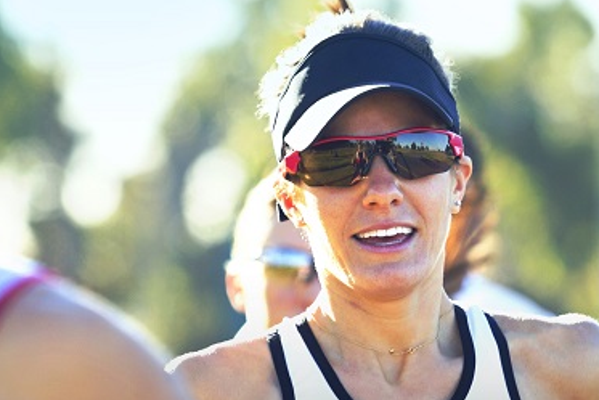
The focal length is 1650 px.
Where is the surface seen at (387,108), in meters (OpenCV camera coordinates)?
(0.20, -0.21, 3.77)

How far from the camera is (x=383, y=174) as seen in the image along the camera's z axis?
3752 millimetres

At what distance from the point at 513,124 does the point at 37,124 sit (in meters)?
14.4

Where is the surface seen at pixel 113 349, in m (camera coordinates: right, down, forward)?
(-0.24, 0.20, 2.19)

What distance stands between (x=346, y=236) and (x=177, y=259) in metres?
37.3

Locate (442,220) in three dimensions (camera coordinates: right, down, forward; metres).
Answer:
(0.33, 0.05, 3.85)

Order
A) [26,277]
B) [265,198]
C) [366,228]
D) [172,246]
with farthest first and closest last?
[172,246] → [265,198] → [366,228] → [26,277]

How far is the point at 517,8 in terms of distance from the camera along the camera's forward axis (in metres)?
47.1

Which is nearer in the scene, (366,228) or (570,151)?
(366,228)

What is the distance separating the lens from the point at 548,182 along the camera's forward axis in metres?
46.0

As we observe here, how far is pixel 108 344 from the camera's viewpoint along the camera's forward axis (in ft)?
7.22

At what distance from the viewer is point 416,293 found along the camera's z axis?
12.4ft

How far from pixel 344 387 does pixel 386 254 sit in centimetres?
33

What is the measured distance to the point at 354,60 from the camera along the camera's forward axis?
381 cm

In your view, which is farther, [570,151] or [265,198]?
[570,151]

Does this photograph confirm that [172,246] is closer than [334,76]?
No

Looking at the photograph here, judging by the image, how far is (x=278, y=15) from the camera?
1595 inches

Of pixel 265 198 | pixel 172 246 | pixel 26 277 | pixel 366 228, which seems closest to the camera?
pixel 26 277

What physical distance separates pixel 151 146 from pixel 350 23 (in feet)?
128

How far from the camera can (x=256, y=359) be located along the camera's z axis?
3659 mm

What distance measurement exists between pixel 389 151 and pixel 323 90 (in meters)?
0.21

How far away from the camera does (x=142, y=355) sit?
2.21m

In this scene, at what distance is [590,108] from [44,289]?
45.5m
